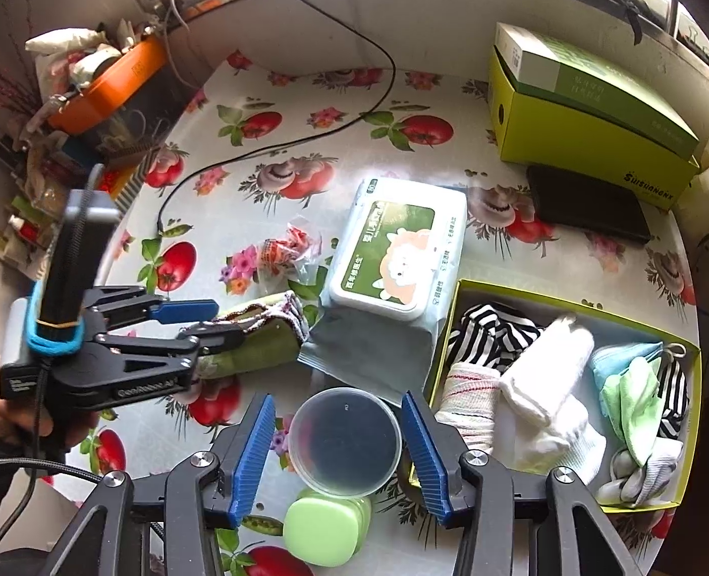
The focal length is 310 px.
- depth to point column 454, row 159: 0.32 metres
- the white roll at column 546, row 374 distance from lens: 0.17 metres
- camera depth of the green case at column 327, row 530: 0.14 metres
- distance camera to the black wallet at column 587, row 208: 0.26 metres
- direct distance the black wallet at column 587, row 208–point column 286, row 523: 0.39 metres
- the small snack wrapper at column 289, row 250 range from camera: 0.27 metres
- real distance the small snack wrapper at column 289, row 250 to the green case at column 327, row 530: 0.23 metres
